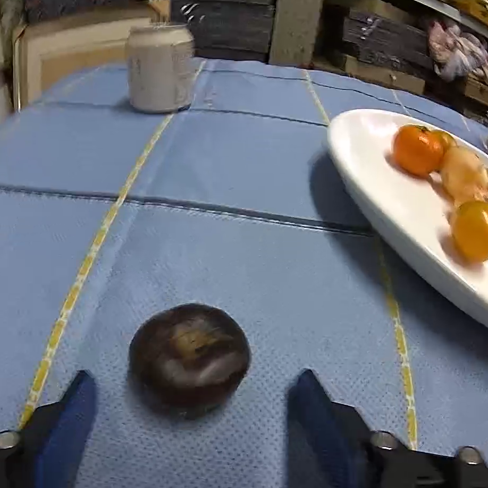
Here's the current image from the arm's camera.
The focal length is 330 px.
Q1. Is the white can nearer to the camera than the dark purple fruit at (x=190, y=355), or the other way round? Return JSON.
A1. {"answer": "dark purple fruit"}

Q2. How wide must the gripper open to fit around the dark purple fruit at (x=190, y=355)? Answer in centimetres. Return JSON.
A2. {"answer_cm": 3.9}

